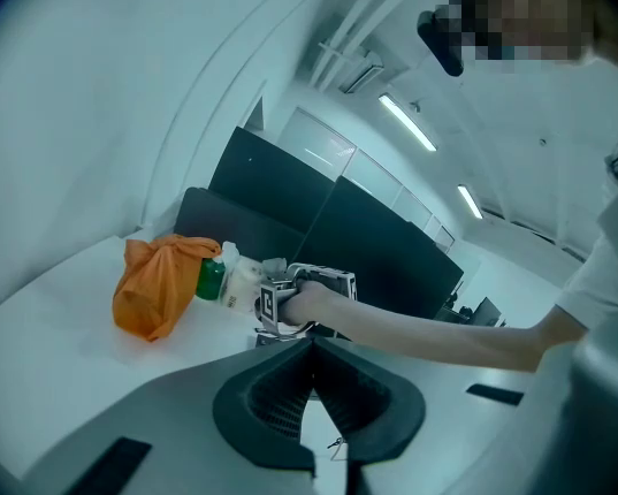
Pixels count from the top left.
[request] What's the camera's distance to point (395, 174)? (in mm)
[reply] Somewhere near 3022 millimetres.
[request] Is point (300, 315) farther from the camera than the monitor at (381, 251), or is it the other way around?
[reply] The monitor at (381, 251) is more distant.
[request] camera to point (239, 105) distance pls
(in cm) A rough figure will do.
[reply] 100 centimetres or so.
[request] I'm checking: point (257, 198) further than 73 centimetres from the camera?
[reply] No
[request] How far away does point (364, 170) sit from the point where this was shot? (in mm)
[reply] Roughly 2882 millimetres from the viewpoint.
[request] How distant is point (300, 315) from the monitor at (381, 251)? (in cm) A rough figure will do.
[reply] Just about 28 centimetres.
